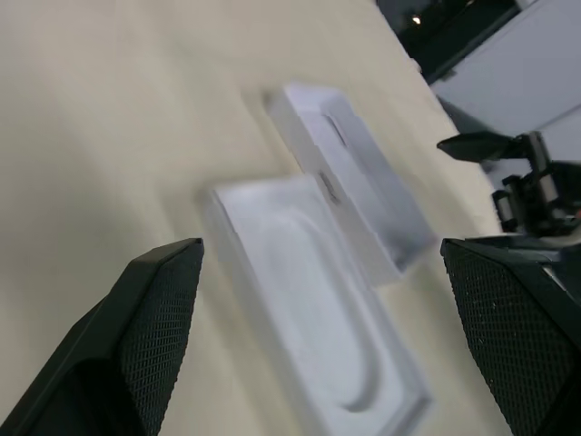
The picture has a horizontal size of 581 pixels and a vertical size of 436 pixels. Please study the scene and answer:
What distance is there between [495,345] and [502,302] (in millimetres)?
10

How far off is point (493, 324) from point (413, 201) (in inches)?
11.31

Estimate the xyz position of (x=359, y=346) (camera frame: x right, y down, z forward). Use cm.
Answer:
(4.5, 8.5, 23.8)

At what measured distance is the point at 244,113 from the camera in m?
0.292

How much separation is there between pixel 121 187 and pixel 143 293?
144 millimetres

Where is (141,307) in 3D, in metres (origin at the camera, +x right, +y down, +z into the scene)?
(-0.027, 0.016, 0.063)

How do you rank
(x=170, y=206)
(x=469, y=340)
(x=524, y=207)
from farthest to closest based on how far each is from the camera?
(x=524, y=207)
(x=170, y=206)
(x=469, y=340)

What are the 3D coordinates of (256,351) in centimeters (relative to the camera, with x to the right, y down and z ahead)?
(-1.9, 7.0, 18.9)

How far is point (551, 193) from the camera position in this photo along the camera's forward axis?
27.5cm

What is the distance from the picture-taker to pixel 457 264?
9.2 centimetres

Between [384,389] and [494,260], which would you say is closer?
[494,260]

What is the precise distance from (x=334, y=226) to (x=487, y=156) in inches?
5.48

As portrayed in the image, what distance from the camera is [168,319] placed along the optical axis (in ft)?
0.245

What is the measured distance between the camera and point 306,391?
0.196m

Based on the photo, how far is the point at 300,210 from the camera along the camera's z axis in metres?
0.268

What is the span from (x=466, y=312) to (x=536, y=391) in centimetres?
2.7

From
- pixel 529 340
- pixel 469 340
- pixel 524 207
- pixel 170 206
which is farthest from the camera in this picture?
pixel 524 207

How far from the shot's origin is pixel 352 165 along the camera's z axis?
1.171 feet

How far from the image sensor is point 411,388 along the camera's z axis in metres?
0.246

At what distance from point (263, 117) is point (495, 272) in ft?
0.849

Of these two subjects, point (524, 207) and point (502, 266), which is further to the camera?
point (524, 207)

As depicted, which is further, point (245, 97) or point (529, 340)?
point (245, 97)

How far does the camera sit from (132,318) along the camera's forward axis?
6.0cm
